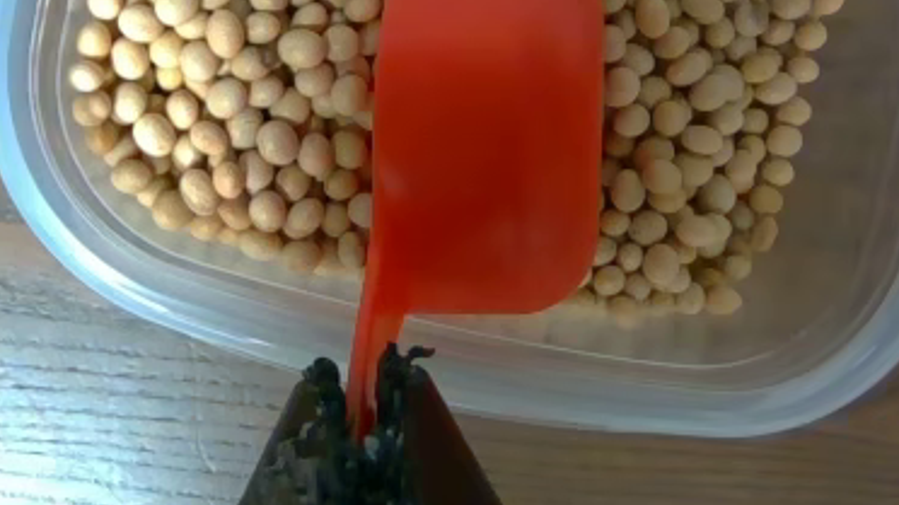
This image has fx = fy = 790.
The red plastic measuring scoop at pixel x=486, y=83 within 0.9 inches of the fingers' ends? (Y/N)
N.
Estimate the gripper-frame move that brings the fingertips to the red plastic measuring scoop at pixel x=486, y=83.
Right: 0.8 inches, up: 1.4 inches and forward: 1.2 inches.
